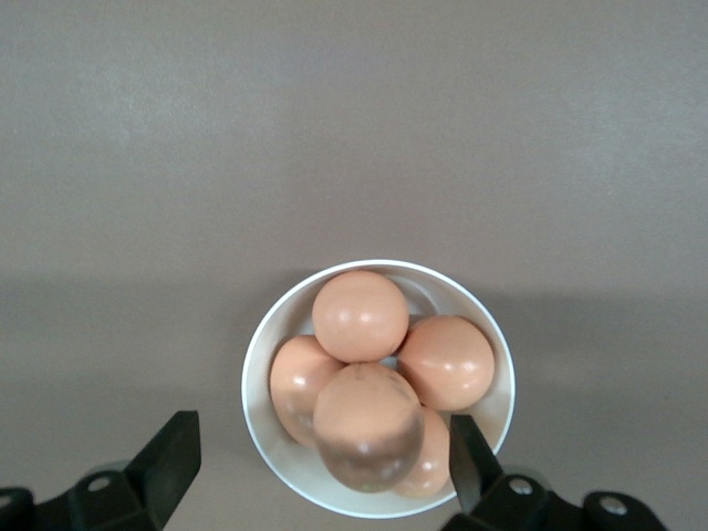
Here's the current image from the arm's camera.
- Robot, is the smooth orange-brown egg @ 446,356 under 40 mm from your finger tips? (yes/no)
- No
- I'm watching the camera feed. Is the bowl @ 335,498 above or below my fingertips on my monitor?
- Below
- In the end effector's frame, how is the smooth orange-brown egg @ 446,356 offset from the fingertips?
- Right by 48 mm, then up by 21 mm, then forward by 16 mm
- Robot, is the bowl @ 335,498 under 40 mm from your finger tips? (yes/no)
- No
